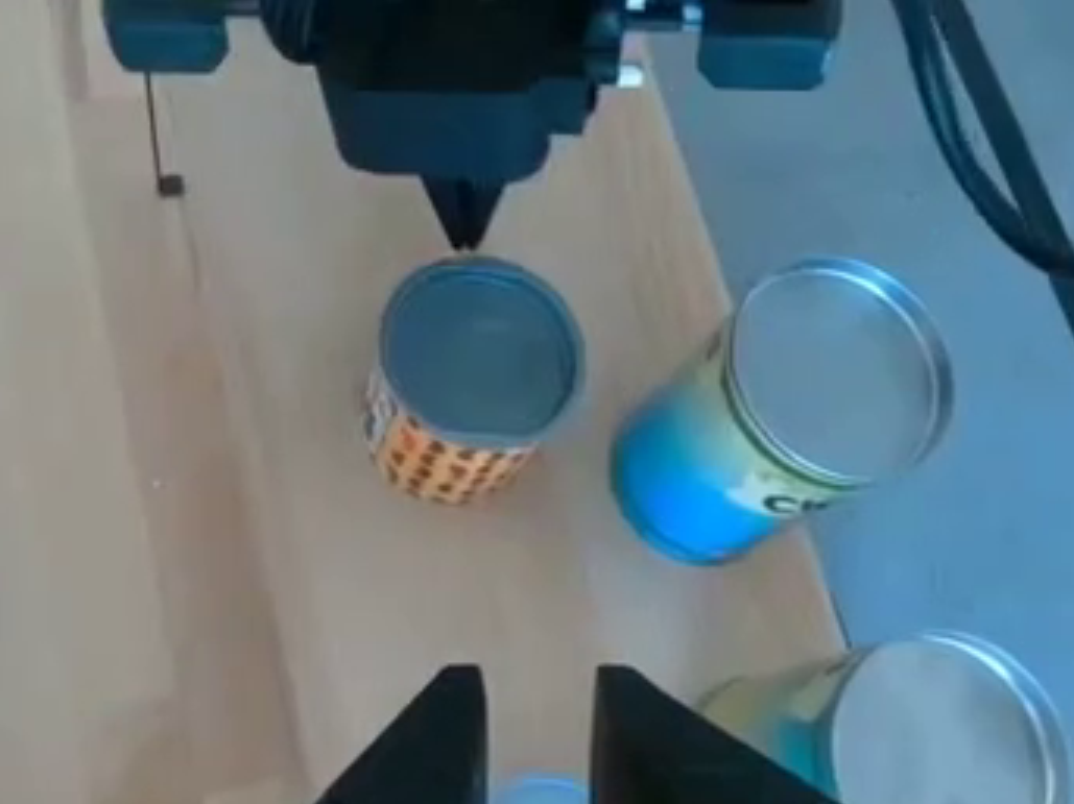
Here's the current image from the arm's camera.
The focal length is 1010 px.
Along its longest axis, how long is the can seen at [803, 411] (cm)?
11.0 cm
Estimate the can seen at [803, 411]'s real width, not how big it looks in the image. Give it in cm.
5.9 cm
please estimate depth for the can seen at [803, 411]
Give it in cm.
27.8 cm
